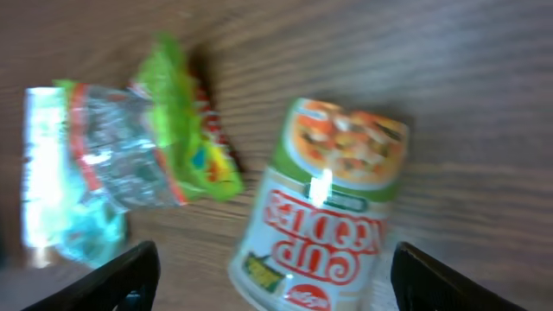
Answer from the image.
The instant noodle cup at pixel 304,260 and the snack packet at pixel 193,137: which of them is farther from the lens?
A. the instant noodle cup B. the snack packet
B. the snack packet
What is the true length of the snack packet at pixel 193,137, not its size in pixels?
A. 12.2 cm B. 7.1 cm
A. 12.2 cm
Is the snack packet at pixel 193,137 small enough across to fit a 2.4 cm opening?
A. Yes B. No
B. No
